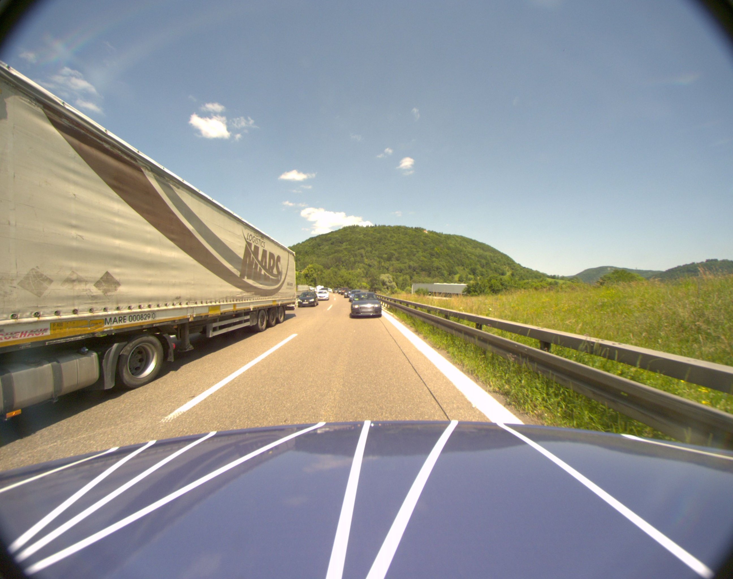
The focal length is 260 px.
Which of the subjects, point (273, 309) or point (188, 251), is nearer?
point (188, 251)

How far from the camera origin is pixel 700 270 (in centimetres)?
862

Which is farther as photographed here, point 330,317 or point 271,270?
point 330,317

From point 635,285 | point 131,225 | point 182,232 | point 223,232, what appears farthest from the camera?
point 635,285

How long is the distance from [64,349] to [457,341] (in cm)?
637

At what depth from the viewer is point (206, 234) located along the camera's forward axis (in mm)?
6436

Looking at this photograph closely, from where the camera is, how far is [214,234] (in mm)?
6695

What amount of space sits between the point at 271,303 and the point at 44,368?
7.92 meters

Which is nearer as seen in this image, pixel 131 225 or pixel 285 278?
pixel 131 225

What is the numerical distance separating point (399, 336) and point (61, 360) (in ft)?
24.9

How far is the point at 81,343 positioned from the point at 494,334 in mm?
6342

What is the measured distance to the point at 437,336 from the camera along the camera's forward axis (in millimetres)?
7628

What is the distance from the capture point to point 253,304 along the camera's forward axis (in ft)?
30.0

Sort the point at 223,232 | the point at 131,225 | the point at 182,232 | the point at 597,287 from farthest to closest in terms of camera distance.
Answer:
1. the point at 597,287
2. the point at 223,232
3. the point at 182,232
4. the point at 131,225

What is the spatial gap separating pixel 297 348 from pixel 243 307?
7.93ft

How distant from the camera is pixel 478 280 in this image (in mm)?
71986

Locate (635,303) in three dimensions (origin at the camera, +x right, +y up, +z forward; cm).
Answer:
(1070, -44, 1028)

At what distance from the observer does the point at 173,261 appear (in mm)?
5266

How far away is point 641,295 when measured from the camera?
1090 cm

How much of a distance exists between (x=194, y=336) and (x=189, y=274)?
2.33 metres

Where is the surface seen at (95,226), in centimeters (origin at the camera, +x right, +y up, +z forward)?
(-394, 96, 372)

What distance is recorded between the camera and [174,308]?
5.25 meters

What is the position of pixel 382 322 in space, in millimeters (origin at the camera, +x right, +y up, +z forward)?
(731, -1483, 12682)
